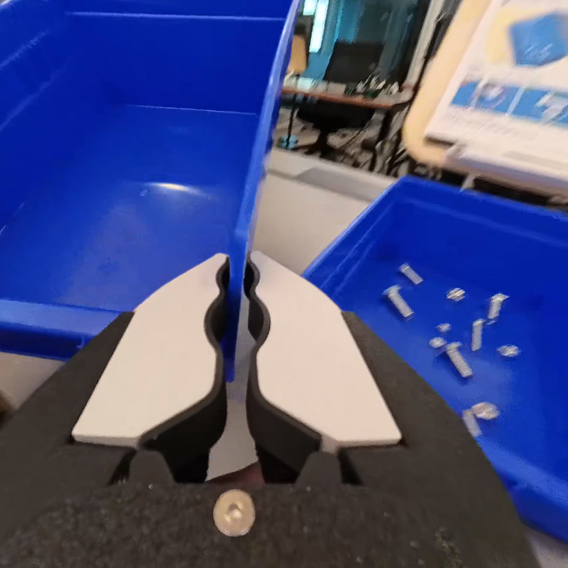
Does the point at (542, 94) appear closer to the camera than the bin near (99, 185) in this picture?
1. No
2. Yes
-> 1.
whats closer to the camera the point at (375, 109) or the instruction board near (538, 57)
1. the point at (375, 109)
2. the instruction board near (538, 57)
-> 2.
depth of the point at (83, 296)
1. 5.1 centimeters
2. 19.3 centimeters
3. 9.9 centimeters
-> 2.
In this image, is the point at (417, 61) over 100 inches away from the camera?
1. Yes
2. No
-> 1.
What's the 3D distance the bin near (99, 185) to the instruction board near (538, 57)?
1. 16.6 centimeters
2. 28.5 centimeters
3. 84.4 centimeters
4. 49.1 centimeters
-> 4.
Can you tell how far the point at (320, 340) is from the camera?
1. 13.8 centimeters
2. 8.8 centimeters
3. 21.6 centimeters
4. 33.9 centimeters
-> 2.
